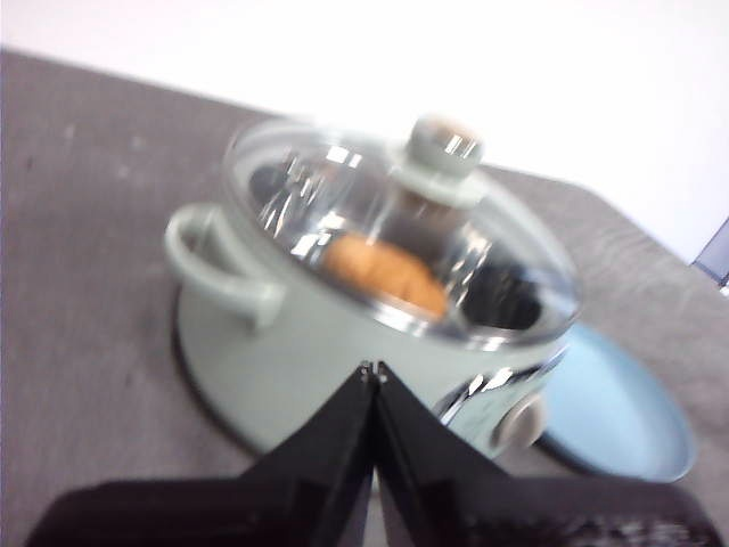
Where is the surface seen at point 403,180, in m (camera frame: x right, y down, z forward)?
(0.018, -0.055, 0.303)

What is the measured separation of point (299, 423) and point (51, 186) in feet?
1.106

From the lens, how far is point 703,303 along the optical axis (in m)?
0.844

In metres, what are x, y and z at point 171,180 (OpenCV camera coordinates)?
(-0.206, -0.096, 0.531)

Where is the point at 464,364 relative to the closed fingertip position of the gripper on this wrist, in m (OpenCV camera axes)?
(0.043, 0.013, 0.124)

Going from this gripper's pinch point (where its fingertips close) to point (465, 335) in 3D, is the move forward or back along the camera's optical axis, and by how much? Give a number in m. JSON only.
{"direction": "forward", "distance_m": 0.119}

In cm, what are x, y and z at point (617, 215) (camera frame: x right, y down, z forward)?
(51.5, -12.3, 109.3)

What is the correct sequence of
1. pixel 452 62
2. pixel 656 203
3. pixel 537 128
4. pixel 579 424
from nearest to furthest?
pixel 579 424, pixel 452 62, pixel 537 128, pixel 656 203

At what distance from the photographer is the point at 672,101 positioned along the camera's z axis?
1.119 m

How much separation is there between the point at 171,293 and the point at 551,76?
84.5 cm

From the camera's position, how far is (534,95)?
3.232 feet

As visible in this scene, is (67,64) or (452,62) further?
(452,62)

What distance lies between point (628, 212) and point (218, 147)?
109.3 centimetres

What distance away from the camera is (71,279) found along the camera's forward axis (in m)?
0.370

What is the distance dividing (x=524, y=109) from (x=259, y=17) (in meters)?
0.529

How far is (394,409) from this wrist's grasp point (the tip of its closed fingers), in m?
0.021

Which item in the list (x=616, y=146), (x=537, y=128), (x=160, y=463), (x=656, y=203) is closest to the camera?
(x=160, y=463)

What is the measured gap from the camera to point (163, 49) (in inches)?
27.89

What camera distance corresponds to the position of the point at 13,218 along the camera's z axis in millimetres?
399

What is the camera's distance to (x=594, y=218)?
39.99 inches

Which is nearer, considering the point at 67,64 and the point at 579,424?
the point at 579,424

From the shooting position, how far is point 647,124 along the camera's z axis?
1.141m

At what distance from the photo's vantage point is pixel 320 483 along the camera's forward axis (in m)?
0.072

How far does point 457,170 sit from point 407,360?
0.395 feet

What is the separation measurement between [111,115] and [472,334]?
0.538 m

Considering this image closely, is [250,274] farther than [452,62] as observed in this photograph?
No

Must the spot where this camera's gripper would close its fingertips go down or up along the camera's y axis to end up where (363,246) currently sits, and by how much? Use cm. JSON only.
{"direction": "up", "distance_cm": 4.9}
